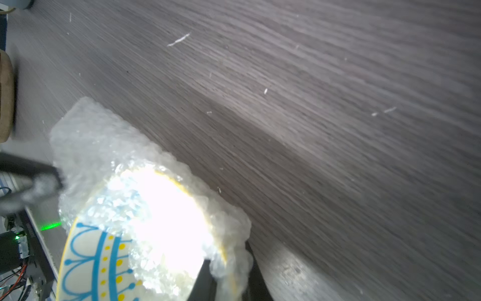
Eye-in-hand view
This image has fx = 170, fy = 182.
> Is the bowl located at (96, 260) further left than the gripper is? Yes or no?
yes
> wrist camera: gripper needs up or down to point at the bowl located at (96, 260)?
It's down.
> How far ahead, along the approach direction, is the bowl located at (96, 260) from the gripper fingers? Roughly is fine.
Approximately 1 cm.
